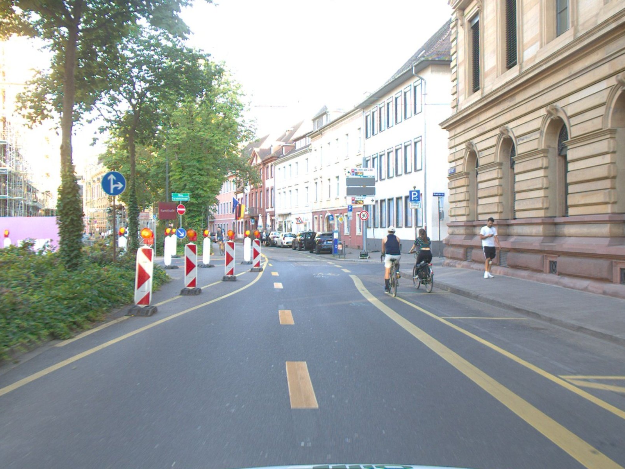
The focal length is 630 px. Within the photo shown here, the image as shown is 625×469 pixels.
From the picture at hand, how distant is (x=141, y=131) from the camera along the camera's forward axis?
19636mm

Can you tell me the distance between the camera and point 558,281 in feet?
52.8

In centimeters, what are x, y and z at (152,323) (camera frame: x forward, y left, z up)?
(1050, 263, -139)

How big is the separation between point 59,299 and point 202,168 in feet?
102

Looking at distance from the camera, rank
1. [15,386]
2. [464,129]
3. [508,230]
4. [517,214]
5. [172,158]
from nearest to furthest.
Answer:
[15,386]
[517,214]
[508,230]
[464,129]
[172,158]

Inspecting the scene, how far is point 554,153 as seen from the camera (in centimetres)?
1697

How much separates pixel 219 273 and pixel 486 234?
9252 millimetres

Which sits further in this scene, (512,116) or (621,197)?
(512,116)

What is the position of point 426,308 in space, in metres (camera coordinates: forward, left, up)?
(12.91, -2.34, -1.46)

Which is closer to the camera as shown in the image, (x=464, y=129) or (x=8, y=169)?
(x=464, y=129)

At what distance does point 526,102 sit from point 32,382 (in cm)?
1613

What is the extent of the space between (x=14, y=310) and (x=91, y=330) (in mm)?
1309

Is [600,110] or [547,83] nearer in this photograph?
[600,110]

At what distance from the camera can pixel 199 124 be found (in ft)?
126

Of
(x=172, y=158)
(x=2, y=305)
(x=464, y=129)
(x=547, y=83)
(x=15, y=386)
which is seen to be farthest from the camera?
(x=172, y=158)

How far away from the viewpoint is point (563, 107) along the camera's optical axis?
639 inches

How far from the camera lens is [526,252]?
18350 mm

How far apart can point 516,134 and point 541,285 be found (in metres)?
5.36

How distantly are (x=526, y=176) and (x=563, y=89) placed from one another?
3126 mm

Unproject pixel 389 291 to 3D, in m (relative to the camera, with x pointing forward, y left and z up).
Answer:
(15.97, -1.96, -1.38)

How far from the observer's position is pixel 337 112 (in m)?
63.6

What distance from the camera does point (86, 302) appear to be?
34.1 feet

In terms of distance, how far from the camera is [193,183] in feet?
130
